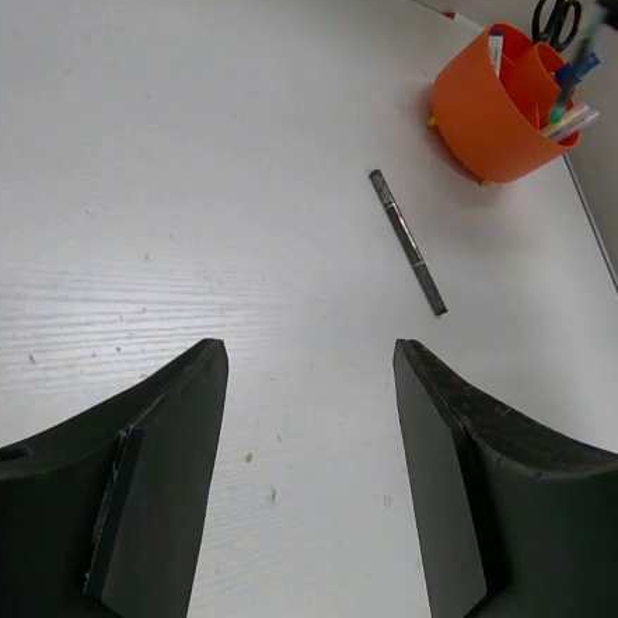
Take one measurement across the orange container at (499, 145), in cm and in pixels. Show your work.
Actual size: about 13.7 cm
Edges: (465, 49), (529, 172)
Size in pixels = sqrt((529 - 465)^2 + (172 - 49)^2) = 139 px
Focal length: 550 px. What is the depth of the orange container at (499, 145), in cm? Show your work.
Distance from the camera = focal length * actual size / size in pixels = 550 * 13.7 / 139 = 54.2 cm
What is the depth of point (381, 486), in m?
0.369
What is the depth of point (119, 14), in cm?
38.8
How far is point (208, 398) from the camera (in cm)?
12.7
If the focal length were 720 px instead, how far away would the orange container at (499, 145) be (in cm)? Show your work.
Distance from the camera = focal length * actual size / size in pixels = 720 * 13.7 / 139 = 71.0 cm
